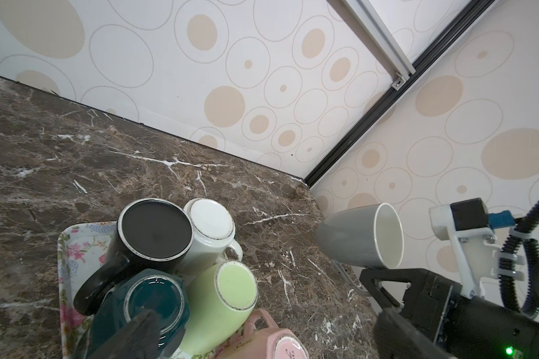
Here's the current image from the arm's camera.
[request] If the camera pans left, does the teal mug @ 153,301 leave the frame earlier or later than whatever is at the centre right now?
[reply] Later.
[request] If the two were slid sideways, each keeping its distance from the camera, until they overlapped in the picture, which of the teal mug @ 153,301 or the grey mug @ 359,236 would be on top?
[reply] The teal mug.
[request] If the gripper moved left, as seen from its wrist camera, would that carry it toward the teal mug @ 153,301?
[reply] Yes.
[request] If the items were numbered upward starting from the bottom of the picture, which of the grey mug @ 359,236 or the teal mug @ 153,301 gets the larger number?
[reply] The grey mug.
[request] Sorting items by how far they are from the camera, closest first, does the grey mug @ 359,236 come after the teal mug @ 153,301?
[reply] Yes.
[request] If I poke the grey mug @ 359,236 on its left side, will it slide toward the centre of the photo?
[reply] No.
